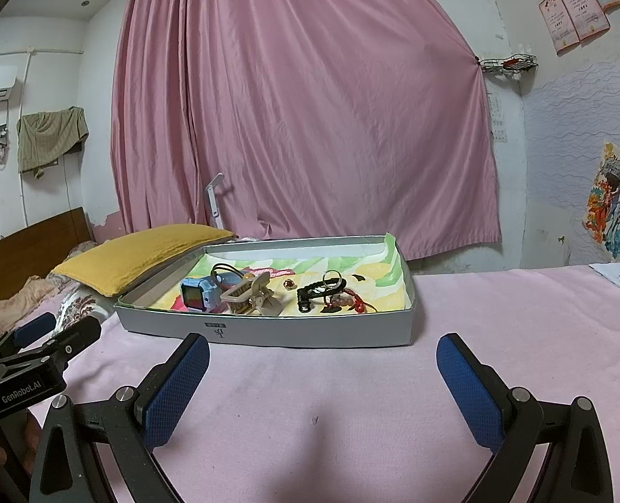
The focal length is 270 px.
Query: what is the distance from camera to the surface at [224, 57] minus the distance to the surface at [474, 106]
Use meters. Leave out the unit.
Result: 0.197
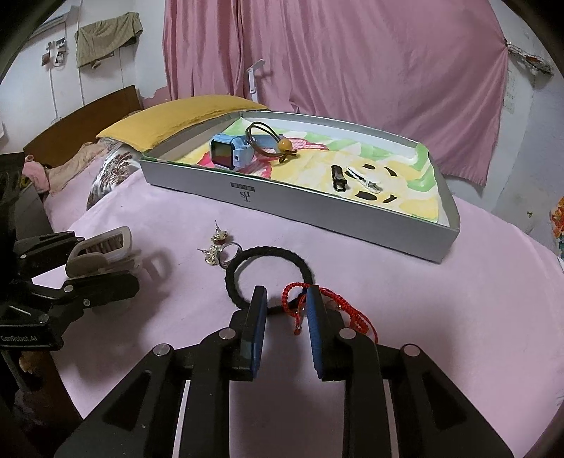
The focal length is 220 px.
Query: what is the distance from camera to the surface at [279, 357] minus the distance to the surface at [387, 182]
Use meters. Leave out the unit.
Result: -0.128
